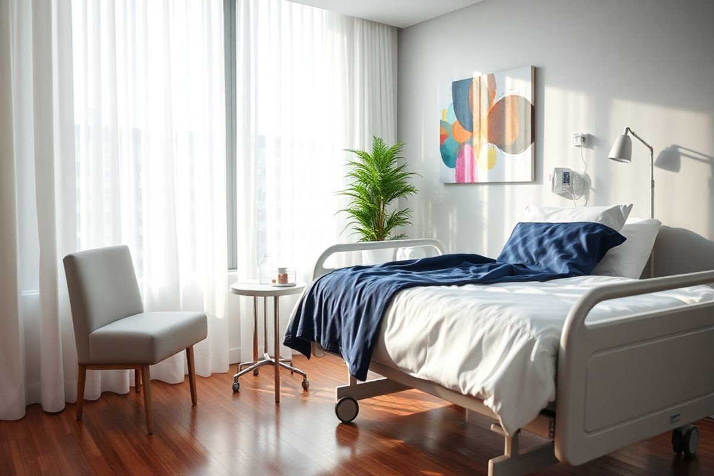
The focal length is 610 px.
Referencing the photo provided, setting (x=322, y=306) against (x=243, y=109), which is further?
(x=243, y=109)

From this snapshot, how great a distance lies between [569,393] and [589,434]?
7.9 inches

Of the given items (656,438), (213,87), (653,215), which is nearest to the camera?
(656,438)

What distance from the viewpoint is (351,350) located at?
261 centimetres

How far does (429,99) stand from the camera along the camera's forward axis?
4723 mm

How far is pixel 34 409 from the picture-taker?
10.8ft

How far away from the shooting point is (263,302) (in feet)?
14.0

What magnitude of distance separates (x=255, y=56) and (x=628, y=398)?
3216 millimetres

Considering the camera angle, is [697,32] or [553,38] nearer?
[697,32]

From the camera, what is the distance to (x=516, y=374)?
1.87 m

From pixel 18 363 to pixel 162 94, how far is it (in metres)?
1.73

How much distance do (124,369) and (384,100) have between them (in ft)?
9.51

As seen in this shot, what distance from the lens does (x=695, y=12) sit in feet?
10.3

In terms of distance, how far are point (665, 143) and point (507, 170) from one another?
104cm

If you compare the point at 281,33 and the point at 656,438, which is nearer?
the point at 656,438

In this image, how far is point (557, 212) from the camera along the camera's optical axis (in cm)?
353

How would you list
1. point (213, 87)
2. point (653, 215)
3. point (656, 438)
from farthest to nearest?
point (213, 87)
point (653, 215)
point (656, 438)

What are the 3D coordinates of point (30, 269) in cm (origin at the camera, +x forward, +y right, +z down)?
(337, -182, 17)

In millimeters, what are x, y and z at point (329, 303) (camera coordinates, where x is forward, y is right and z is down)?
(2855, -128, 310)

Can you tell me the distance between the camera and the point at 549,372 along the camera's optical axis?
186 centimetres

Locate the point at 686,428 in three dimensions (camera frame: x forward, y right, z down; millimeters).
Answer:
(2609, 1420, 820)

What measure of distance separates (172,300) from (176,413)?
84cm

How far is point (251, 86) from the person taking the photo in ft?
13.7
